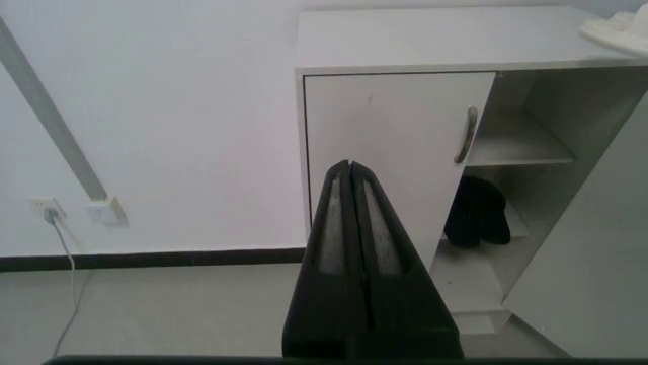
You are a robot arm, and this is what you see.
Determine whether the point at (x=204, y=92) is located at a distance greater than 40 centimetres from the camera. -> Yes.
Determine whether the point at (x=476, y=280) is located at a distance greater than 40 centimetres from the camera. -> Yes.
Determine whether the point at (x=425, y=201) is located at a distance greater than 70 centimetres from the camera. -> No.
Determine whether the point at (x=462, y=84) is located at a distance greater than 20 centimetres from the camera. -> Yes.
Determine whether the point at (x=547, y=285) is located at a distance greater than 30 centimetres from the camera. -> Yes.
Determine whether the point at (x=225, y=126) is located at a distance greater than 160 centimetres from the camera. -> No.
